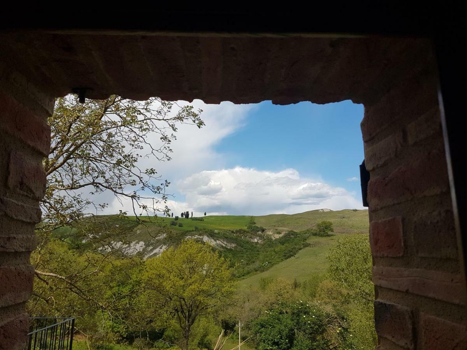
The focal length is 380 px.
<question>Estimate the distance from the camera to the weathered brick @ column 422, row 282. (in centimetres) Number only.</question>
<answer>81.8</answer>
